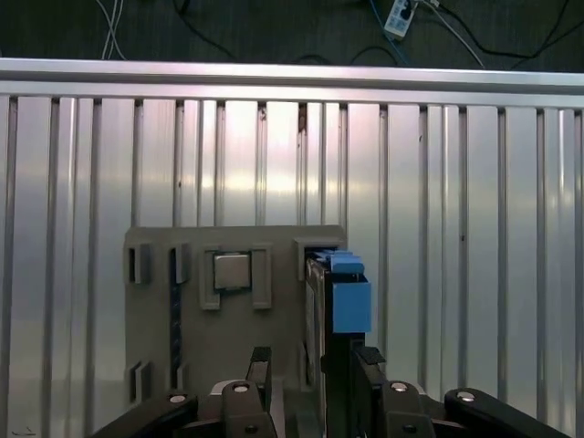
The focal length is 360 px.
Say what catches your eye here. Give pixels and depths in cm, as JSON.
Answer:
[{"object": "square chip", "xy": [233, 270], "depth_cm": 33.1}, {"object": "disk", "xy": [349, 306], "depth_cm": 19.0}]

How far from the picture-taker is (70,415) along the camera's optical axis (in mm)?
339

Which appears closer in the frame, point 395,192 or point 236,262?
point 236,262

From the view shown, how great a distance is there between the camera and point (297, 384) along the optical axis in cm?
33.9

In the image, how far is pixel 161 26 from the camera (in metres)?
1.191

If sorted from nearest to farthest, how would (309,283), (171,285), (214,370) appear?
(309,283)
(171,285)
(214,370)

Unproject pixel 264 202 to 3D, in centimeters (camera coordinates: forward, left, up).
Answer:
(35.4, 2.5, 2.1)

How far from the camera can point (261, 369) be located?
0.421 feet

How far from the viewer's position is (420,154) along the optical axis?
1.191 ft

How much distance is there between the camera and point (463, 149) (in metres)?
0.362

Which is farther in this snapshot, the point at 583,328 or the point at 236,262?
the point at 583,328

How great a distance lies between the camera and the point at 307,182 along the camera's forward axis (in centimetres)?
35.3

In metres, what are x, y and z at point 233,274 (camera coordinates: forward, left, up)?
(0.330, 0.052, -0.046)

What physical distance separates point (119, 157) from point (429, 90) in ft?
1.025

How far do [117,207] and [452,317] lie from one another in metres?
0.343

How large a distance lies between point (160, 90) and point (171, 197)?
0.345 feet

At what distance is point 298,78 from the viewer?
13.98 inches

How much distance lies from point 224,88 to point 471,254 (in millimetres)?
292
